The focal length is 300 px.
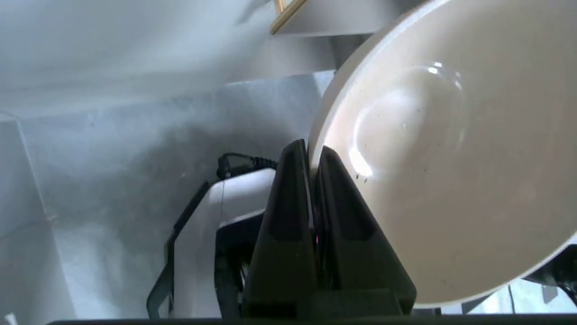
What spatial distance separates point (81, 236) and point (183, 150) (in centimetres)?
31.5

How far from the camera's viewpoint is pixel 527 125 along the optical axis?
5.92 inches

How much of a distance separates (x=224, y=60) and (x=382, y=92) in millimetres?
375

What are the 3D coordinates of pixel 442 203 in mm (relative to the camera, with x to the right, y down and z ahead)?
(91, 22, 172)

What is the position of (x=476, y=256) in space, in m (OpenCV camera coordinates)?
(0.101, 0.049, 0.156)

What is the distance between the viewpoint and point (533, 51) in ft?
0.442

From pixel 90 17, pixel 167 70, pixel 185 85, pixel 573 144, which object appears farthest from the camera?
pixel 185 85

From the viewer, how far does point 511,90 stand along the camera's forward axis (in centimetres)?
14.9

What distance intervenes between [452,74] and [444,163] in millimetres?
51

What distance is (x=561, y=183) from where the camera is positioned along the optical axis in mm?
144

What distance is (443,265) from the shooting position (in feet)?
0.516

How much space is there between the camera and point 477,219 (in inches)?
6.45

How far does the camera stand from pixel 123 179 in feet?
2.392

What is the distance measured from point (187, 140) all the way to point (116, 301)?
462 millimetres

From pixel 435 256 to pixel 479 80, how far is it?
0.319ft

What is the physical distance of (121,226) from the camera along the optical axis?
2.422 ft

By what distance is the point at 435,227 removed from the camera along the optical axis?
0.553 feet

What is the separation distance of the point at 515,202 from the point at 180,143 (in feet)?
2.477

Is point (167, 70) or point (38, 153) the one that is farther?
point (38, 153)

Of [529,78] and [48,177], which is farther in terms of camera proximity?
[48,177]

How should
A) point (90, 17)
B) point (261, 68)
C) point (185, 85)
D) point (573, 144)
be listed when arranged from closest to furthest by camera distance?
point (573, 144), point (90, 17), point (185, 85), point (261, 68)

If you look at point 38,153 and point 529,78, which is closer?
point 529,78

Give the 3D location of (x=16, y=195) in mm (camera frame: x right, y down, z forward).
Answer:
(-527, 57, 563)
